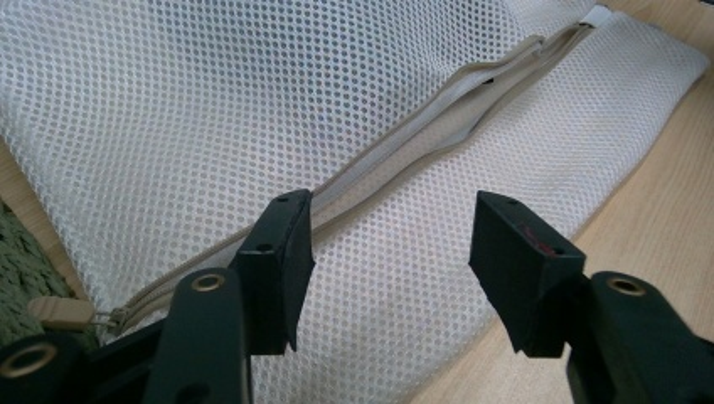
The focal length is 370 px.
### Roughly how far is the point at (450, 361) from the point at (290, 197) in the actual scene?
99 millimeters.

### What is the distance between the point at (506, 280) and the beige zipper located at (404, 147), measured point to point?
113 millimeters.

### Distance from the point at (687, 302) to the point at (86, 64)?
309 millimeters.

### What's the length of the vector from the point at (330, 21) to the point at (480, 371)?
170 millimeters.

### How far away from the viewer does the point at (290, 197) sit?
101 millimeters.

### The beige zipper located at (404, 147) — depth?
188 millimeters.

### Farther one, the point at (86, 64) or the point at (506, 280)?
The point at (86, 64).

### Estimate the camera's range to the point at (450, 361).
149 millimeters.

